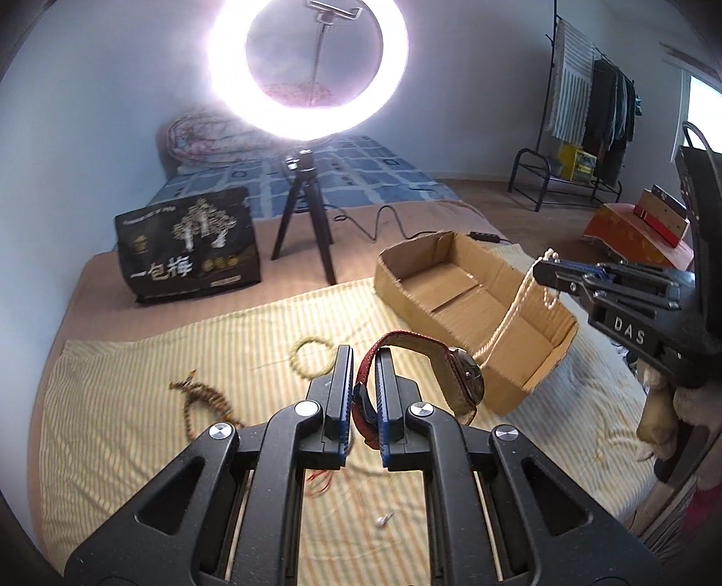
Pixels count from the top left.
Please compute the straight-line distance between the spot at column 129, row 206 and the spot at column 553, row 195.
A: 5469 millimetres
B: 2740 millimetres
B: 2740 millimetres
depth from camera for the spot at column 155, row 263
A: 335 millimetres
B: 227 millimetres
A: 335 millimetres
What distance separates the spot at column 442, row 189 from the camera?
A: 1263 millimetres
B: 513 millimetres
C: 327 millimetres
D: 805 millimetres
D: 805 millimetres
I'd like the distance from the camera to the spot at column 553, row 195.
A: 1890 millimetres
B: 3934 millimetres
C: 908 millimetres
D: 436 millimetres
A: 1890 millimetres
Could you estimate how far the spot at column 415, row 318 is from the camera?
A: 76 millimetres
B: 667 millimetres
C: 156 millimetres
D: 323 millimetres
D: 323 millimetres
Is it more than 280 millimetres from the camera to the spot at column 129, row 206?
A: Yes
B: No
A: Yes
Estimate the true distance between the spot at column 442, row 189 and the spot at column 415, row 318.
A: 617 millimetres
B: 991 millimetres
A: 617 millimetres
